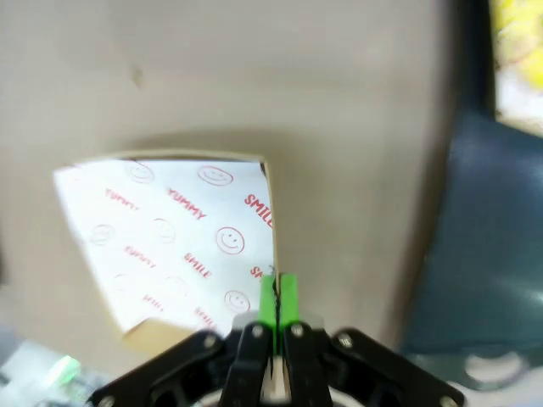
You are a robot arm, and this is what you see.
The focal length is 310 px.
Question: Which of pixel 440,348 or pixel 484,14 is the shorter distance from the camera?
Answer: Pixel 484,14 is closest.

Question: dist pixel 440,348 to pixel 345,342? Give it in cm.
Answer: Roughly 23.4 cm.

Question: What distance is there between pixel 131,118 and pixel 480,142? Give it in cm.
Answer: That's roughly 26.9 cm.

